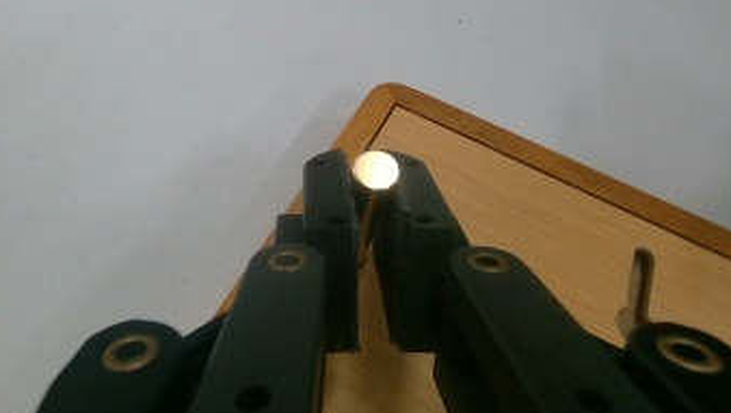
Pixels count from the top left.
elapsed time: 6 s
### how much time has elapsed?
6 seconds

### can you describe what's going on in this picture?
a black two-fingered gripper reaches in from the bottom of the view, with a small item that has a bright, shiny round top between its fingertips. below it is a light wooden board with a darker brown border, lying on a plain pale surface. there's also a narrow slot-like shape on the board over to the right.

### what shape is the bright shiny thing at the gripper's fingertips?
round

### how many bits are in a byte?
eight

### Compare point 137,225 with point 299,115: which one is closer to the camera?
point 137,225

